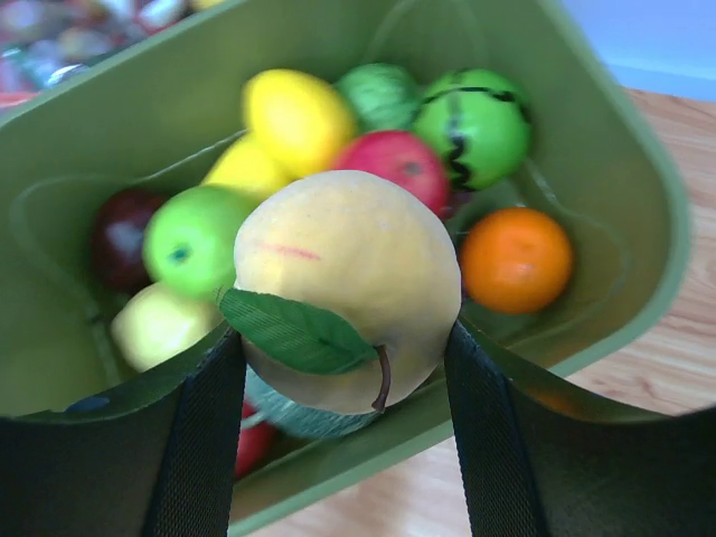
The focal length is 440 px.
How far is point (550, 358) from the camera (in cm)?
22.2
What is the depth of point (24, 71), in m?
0.352
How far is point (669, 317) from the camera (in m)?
0.355
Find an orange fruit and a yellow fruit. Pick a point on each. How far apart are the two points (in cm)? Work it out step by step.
Orange fruit: pixel (516, 254), depth ≈ 28.9 cm
Yellow fruit: pixel (299, 118), depth ≈ 28.1 cm
Difference across the image ≈ 16.9 cm
Depth difference = 28.9 − 28.1 = 0.8 cm
Total distance = √(difference across the image² + depth difference²) = √(16.9² + 0.8²) = 16.9 cm
